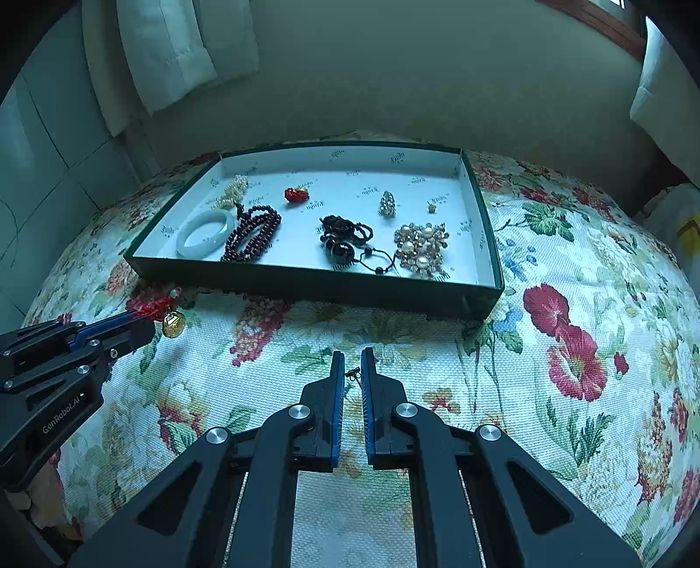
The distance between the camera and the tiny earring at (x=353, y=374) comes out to 15.3 centimeters.
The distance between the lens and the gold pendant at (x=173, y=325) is 15.3 centimeters.
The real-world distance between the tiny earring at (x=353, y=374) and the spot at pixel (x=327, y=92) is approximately 50.0 centimeters.
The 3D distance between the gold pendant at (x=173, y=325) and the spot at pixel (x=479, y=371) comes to 20.2 centimeters.
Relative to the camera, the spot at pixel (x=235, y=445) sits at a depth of 6.3 centimeters.
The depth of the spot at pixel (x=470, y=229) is 22.0 centimeters.
